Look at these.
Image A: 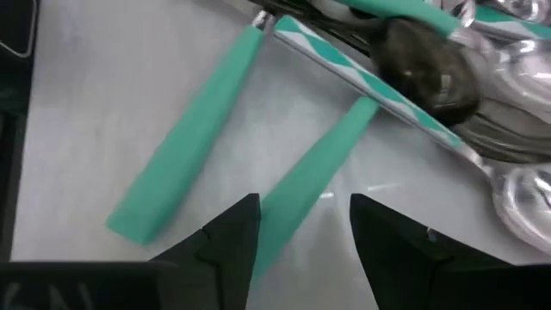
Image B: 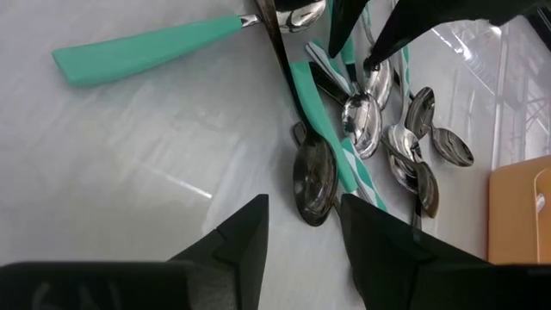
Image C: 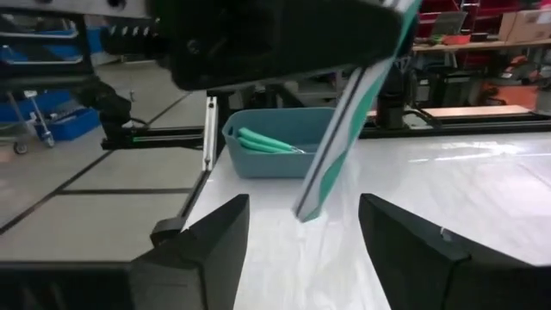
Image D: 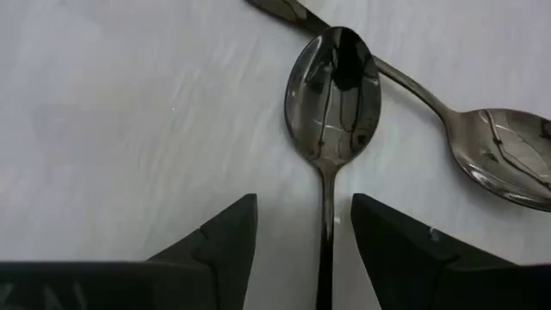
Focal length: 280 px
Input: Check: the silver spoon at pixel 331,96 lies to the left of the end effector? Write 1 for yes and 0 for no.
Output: 0
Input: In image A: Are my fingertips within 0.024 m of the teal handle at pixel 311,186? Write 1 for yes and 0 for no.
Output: 1
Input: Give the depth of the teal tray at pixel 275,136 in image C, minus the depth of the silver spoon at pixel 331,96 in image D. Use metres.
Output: 0.441 m
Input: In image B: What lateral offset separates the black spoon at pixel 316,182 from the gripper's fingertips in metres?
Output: 0.017 m to the right
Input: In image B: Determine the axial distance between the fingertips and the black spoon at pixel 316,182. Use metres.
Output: approximately 0.080 m
